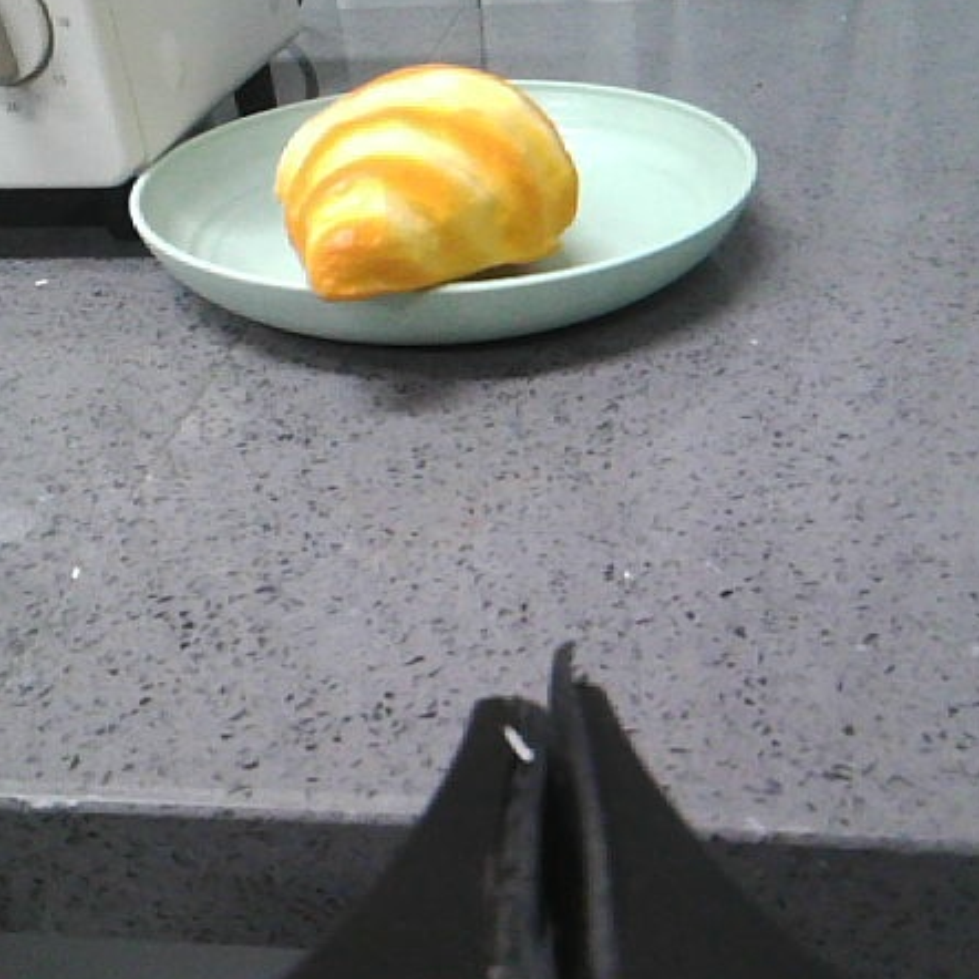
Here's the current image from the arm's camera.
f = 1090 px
### lateral offset of the bread located at 424,178 from the gripper fingers (centimeters)?
Best guess: 2.8cm left.

### How far away along the pointing direction is the green plate located at 674,184 from the gripper fingertips (centimeters)?
29.3cm or so.

### Along the gripper's pointing direction, how far is the fingertip plane from the oven located at 67,65 (centimeters)?
Around 25.1cm forward.

### Check whether the end effector's approach axis comes within 2.5cm of the green plate located at 674,184.
No

### In this wrist-cam shot, is the oven located at 67,65 on the left or the right side of the fingers?
Left, judging by the image.

### How far does the camera sit from the bread located at 424,178 (centimeters)?
About 26.3cm.

